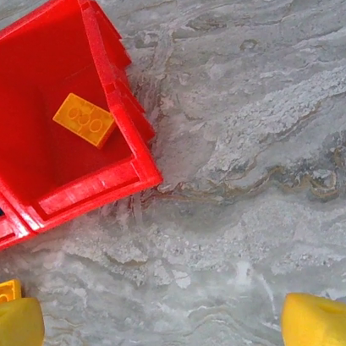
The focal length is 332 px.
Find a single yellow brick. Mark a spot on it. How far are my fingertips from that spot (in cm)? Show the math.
Where the fingertips would meet: at (162, 312), depth ≈ 9.3 cm
Single yellow brick: at (83, 120), depth ≈ 30.5 cm
Ahead = object depth − fingertip depth = 30.5 − 9.3 = 21.2 cm
Right of the fingertips ≈ -7.0 cm
Down from the fingertips ≈ -9.7 cm
Total distance = √(ahead² + right² + down²) = √(21.2² + (-7.0)² + (-9.7)²) = 24.3 cm
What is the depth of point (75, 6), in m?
0.28
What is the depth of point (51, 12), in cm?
28.5
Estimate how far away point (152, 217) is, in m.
0.28
